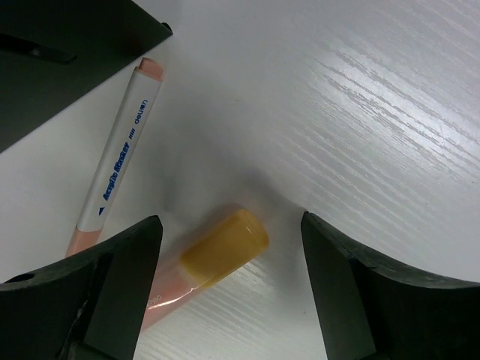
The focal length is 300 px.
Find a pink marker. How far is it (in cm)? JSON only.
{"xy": [145, 80], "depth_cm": 13.6}
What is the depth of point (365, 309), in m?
0.074
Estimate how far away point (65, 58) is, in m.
0.105
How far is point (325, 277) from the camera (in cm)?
10.9
